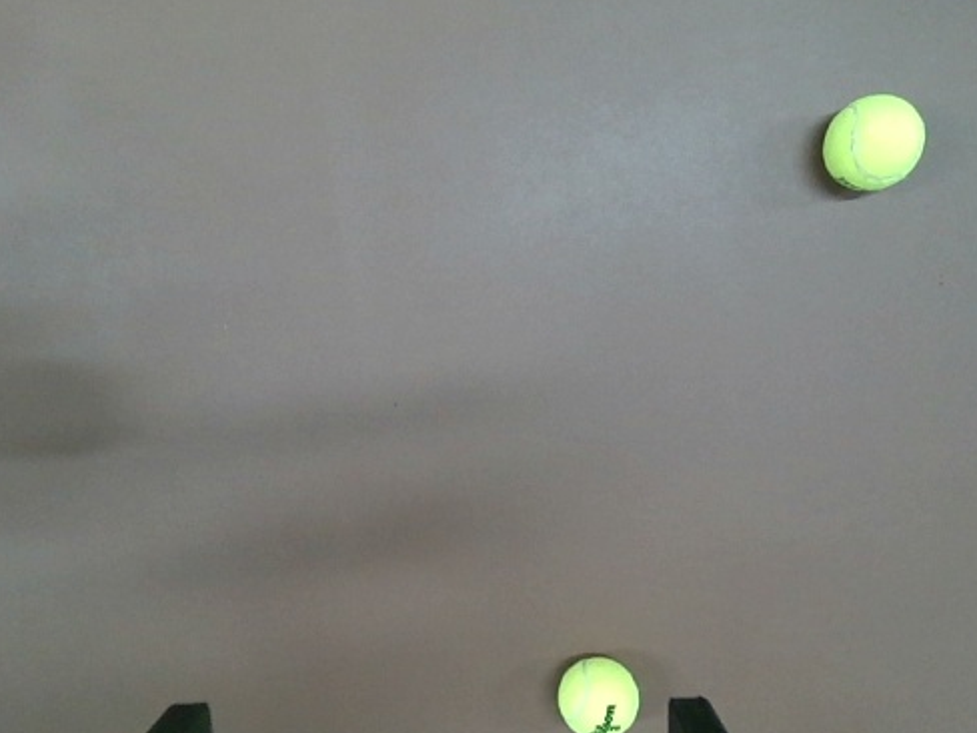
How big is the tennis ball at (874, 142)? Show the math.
Real size ≈ 6.4 cm
Endpoints: (842, 110), (906, 174)
Size in pixels = √((906 - 842)² + (174 - 110)²) = 91 px
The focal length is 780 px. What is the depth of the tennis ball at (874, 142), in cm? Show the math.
Distance from the camera = focal length · real size / size in pixels = 780 · 6.4 / 91 = 54.9 cm
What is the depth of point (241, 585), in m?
0.679
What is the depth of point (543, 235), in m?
0.608
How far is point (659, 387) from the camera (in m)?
0.630
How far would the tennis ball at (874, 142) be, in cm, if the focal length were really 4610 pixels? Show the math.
Distance from the camera = focal length · real size / size in pixels = 4610 · 6.4 / 91 = 324.2 cm
